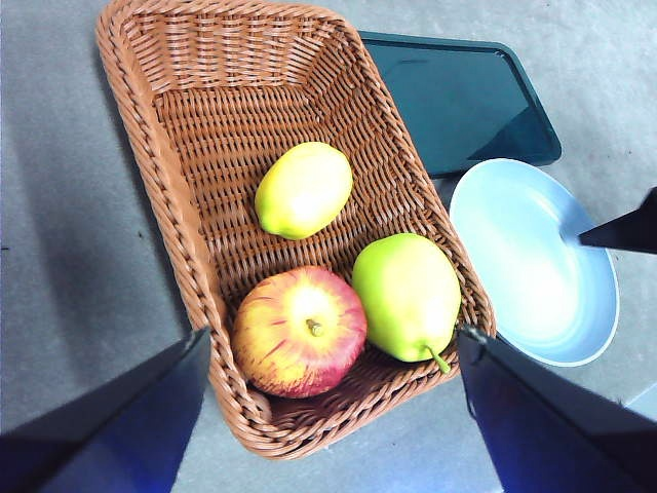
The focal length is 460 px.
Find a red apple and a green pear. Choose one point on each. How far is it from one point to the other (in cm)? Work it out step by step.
Red apple: at (299, 331), depth ≈ 24.1 cm
Green pear: at (408, 293), depth ≈ 28.0 cm
Offset across the image ≈ 6.4 cm
Depth offset = 28.0 − 24.1 = 3.9 cm
Distance = √(offset across the image² + depth offset²) = √(6.4² + 3.9²) = 7.5 cm
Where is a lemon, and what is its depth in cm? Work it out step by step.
Position in the image: (305, 189)
Opposite edges: (265, 230), (343, 153)
Size in pixels = √((343 − 265)² + (230 − 153)²) = 110 px
True size ≈ 7.8 cm
Distance from the camera = focal length × true size ÷ size in pixels = 460 × 7.8 ÷ 110 = 32.6 cm
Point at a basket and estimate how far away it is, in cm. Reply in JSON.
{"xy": [155, 154], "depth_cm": 26.1}
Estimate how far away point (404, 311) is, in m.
0.28
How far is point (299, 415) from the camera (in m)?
0.25
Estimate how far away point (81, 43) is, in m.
0.34
